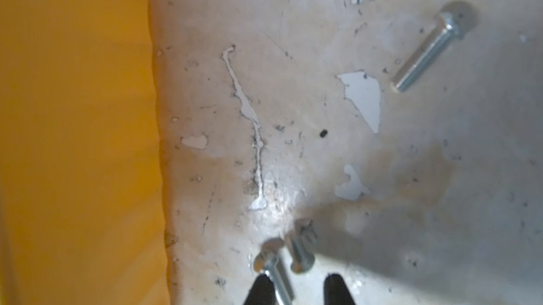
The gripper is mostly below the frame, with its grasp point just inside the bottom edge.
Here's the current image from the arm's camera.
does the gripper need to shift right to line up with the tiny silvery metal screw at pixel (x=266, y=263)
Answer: No.
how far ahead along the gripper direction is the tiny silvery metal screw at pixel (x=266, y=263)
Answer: 17 millimeters.
